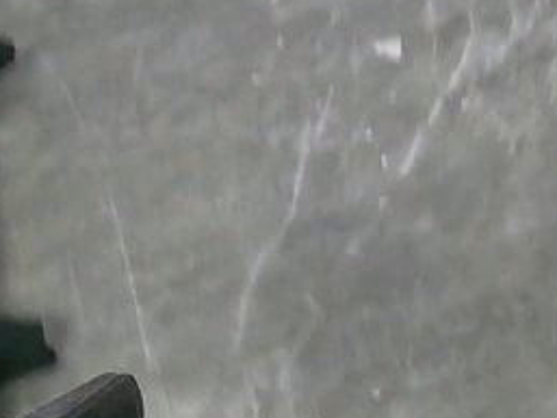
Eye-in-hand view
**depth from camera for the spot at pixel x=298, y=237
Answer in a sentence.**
The distance from the camera to the spot at pixel x=298, y=237 is 0.356 m.

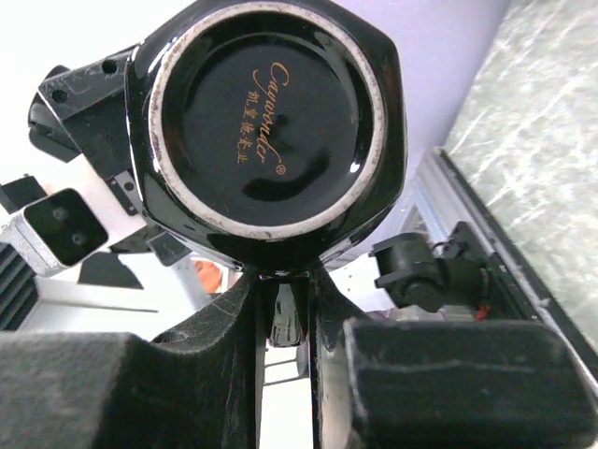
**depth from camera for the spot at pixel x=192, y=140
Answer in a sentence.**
The distance from the camera to the spot at pixel x=192, y=140 is 0.090 m.

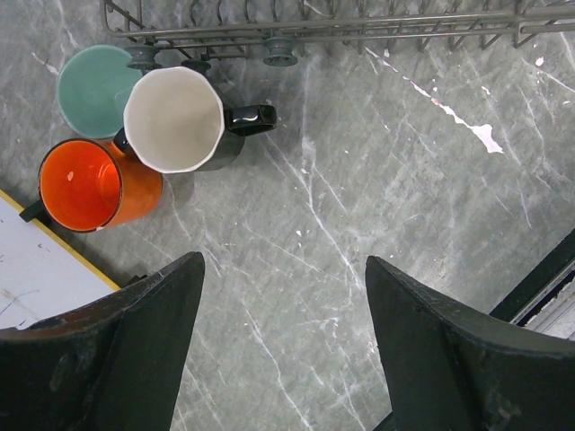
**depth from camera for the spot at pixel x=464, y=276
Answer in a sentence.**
The distance from the camera to the spot at pixel x=464, y=276 is 0.367 m.

